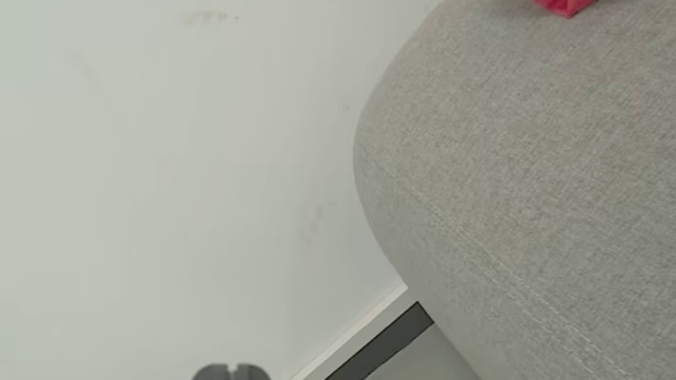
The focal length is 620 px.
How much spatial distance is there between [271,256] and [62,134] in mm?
236

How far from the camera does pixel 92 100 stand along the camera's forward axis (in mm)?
532

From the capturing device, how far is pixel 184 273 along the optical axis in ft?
2.018

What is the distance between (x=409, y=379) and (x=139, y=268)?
12.51 inches

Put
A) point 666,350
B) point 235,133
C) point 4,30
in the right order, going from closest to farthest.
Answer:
point 666,350 → point 4,30 → point 235,133

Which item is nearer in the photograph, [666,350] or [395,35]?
[666,350]

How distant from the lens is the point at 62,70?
51.6 cm

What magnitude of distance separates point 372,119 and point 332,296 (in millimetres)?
294

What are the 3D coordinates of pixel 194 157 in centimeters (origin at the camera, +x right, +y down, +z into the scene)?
(-13.4, -3.1, 57.6)

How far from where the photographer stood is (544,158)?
10.96 inches

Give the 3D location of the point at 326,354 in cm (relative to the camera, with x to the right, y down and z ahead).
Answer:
(-1.4, 18.8, 70.3)

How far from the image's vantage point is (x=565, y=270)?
24.4 centimetres

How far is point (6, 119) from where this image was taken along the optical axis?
0.515 meters

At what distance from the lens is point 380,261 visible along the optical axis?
0.681 m

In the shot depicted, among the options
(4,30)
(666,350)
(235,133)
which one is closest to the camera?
(666,350)

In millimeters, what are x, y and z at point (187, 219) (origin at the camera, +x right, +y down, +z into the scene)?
(-147, 27, 596)

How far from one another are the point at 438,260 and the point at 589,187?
9.8 cm

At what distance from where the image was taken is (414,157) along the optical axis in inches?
14.46

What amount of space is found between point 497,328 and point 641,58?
118 mm

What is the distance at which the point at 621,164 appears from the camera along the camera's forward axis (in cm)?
24.5

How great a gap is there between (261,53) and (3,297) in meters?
0.342

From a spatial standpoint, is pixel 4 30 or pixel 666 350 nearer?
pixel 666 350

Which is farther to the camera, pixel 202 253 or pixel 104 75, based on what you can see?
pixel 202 253
